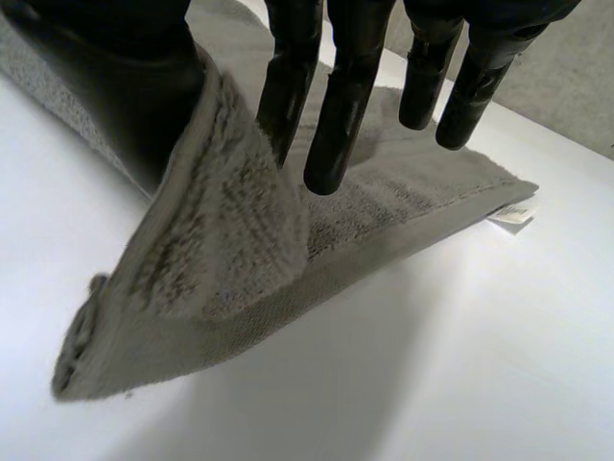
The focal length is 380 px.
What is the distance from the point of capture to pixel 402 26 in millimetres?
677

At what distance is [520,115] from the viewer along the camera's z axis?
1.989ft

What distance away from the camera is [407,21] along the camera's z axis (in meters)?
0.668

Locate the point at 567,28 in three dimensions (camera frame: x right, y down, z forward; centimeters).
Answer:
(38.2, -28.8, 54.2)

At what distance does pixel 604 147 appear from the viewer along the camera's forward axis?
0.564 meters

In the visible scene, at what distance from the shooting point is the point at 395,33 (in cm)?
68.7

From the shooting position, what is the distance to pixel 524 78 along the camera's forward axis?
59.4 cm

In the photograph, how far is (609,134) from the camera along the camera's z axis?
1.827 feet

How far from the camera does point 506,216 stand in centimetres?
35.4

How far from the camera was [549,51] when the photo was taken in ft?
1.852
